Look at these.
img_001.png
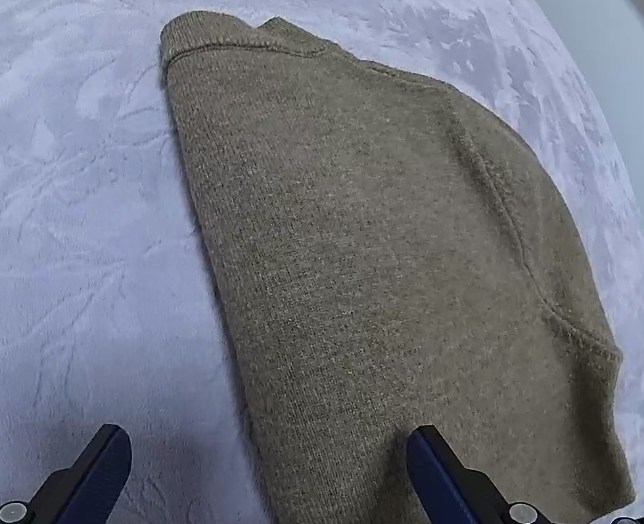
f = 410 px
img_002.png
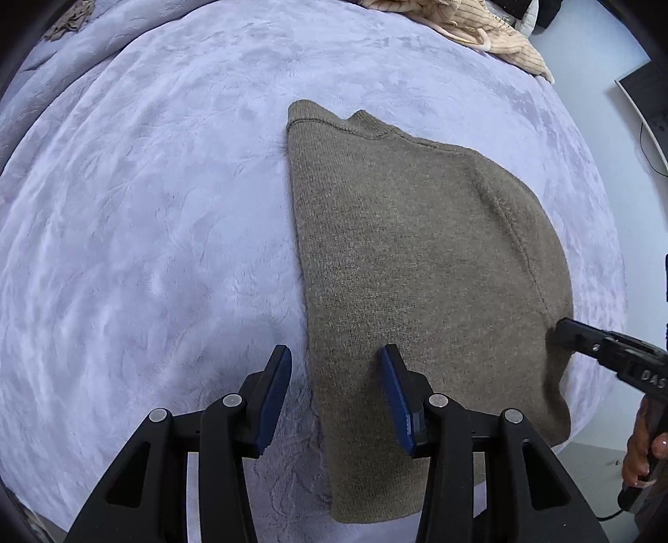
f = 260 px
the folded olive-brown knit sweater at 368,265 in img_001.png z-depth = 0.149 metres
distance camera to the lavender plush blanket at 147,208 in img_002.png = 0.141 metres
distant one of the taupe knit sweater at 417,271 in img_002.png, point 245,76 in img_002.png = point 245,76 in img_002.png
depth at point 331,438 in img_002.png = 0.128 metres
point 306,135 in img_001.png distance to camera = 0.161 metres
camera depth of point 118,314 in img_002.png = 0.125 metres
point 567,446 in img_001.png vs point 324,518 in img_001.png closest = point 324,518 in img_001.png
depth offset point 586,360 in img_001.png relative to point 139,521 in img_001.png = 0.086 metres
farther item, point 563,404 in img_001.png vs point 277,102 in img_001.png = point 563,404 in img_001.png
